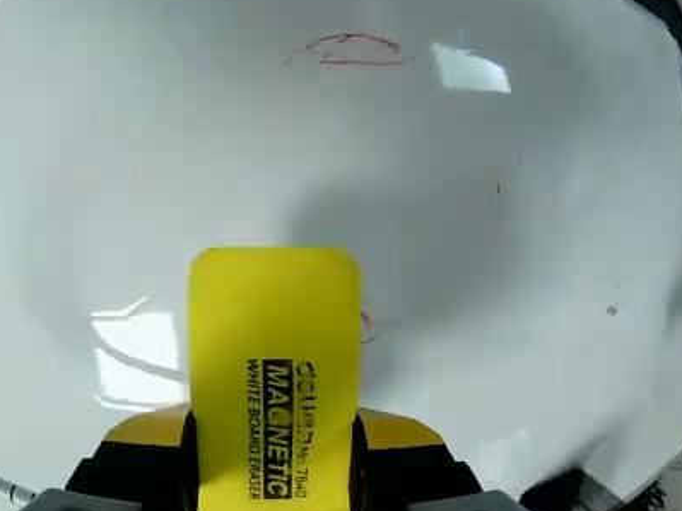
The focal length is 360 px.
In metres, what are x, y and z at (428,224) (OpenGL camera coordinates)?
(0.048, 0.016, -0.192)

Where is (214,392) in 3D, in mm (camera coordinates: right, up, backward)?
(-34, -38, -90)

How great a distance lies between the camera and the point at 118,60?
0.535 feet

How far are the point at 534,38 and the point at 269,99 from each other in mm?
208

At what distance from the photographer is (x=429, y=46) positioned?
0.635 feet

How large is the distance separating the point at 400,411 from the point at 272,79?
198 mm

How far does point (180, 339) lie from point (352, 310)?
0.371 feet

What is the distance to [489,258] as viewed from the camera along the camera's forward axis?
0.199 metres

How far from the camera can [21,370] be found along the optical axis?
15.2cm

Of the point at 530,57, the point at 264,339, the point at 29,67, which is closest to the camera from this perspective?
the point at 264,339

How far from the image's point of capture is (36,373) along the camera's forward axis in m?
0.155

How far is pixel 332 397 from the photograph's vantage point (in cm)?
9.7

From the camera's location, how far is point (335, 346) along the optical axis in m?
0.100

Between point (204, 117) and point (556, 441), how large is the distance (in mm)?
326

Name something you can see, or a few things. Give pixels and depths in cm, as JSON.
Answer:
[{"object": "eraser", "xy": [272, 334], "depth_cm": 9.7}]

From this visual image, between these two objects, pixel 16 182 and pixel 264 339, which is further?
pixel 16 182

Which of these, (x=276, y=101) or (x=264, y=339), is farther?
(x=276, y=101)

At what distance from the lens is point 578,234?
0.695ft
